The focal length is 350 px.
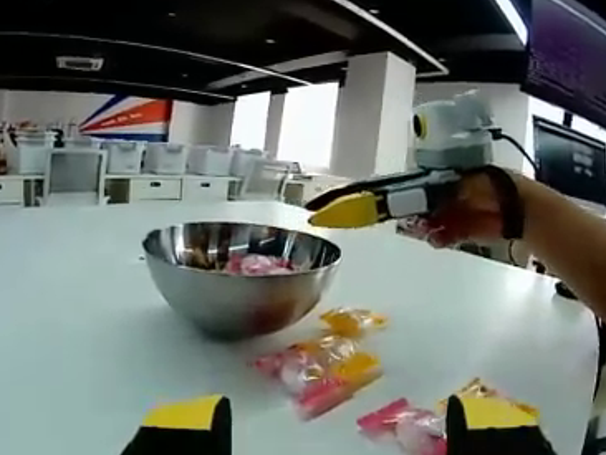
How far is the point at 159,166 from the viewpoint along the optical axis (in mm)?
2372

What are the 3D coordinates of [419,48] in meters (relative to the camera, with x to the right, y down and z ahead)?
(1.483, -2.376, 3.993)

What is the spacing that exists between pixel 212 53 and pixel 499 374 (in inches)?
227.37

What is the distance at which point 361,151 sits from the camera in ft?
14.69

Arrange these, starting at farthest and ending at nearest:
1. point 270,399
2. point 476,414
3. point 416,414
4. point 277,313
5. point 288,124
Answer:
point 288,124, point 277,313, point 270,399, point 416,414, point 476,414

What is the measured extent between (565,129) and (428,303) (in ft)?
2.69

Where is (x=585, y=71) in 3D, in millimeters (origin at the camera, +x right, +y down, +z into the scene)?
(784, -454, 674)

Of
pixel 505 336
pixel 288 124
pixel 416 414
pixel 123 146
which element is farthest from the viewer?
pixel 288 124

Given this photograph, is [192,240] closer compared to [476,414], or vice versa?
[476,414]

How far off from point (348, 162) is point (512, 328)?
439.1 centimetres

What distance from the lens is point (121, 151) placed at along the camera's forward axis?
6.906 feet

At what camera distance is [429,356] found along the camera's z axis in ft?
1.05

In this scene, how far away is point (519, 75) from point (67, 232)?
207.61 inches

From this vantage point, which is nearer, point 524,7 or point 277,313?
point 277,313

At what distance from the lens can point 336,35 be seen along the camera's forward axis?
4137 millimetres

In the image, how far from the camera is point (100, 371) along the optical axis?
0.772ft

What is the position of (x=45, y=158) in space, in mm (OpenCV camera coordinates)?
(-1639, -437, 1733)

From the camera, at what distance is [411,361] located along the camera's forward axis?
312 millimetres

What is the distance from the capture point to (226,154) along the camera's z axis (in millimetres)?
2715

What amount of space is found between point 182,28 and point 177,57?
1233 millimetres

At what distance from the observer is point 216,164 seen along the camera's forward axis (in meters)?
2.68

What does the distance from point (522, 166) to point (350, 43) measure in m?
2.88

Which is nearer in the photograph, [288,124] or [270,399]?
[270,399]
